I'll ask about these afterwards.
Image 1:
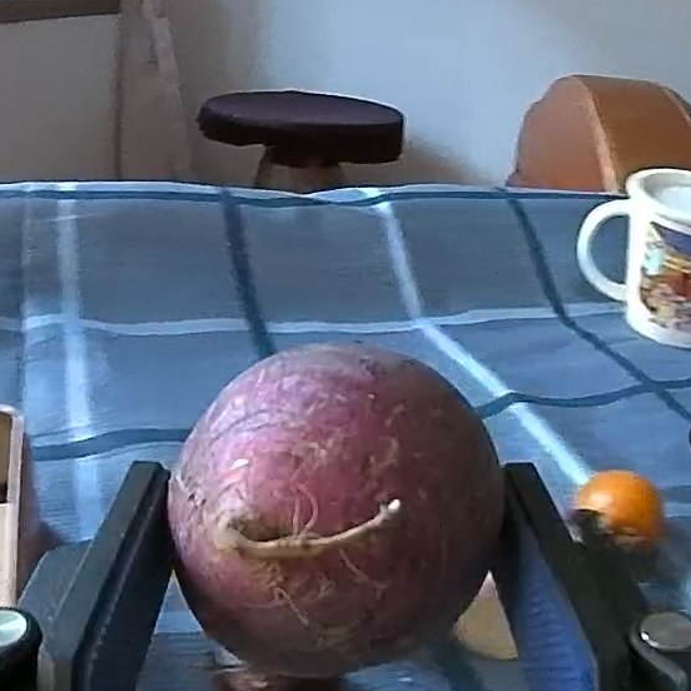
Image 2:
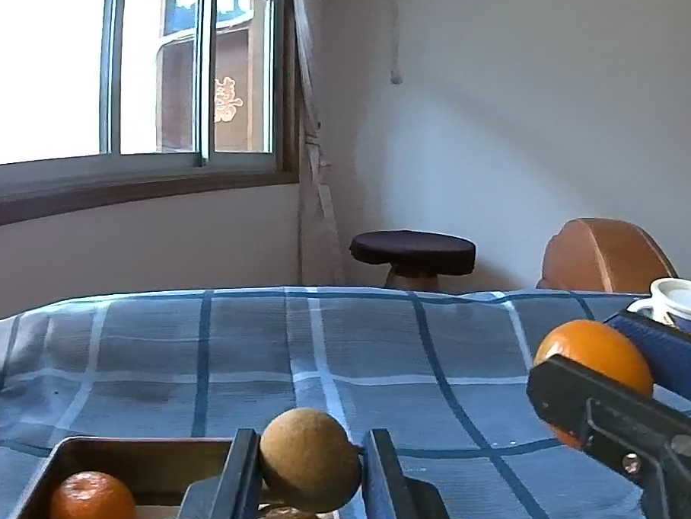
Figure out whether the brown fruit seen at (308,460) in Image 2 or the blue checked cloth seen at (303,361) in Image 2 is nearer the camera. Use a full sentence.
In the comparison between the blue checked cloth seen at (303,361) in Image 2 and the brown fruit seen at (308,460) in Image 2, the closer to the camera is the brown fruit.
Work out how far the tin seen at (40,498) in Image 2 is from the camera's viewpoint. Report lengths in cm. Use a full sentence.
The tin seen at (40,498) in Image 2 lies at roughly 19.4 centimeters from the camera.
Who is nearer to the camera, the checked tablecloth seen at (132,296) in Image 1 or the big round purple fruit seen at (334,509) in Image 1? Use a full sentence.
Checking the checked tablecloth seen at (132,296) in Image 1 against the big round purple fruit seen at (334,509) in Image 1, the one with less depth is the big round purple fruit.
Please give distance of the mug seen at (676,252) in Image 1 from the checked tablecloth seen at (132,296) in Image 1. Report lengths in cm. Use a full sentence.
As the crow flies, the mug seen at (676,252) in Image 1 to the checked tablecloth seen at (132,296) in Image 1 is 33.0 centimeters.
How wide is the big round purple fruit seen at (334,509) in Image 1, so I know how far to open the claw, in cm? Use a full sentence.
The big round purple fruit seen at (334,509) in Image 1 is roughly 4.6 centimeters across.
